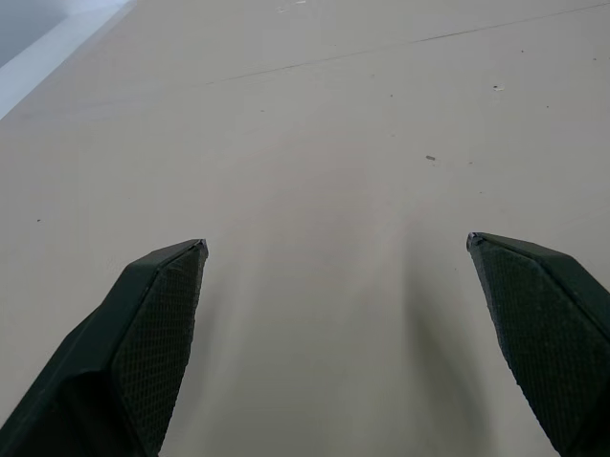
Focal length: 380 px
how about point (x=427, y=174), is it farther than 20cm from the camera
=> nope
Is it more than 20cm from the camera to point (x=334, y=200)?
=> nope
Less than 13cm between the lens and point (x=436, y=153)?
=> nope
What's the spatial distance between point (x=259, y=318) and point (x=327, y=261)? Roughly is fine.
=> 3cm
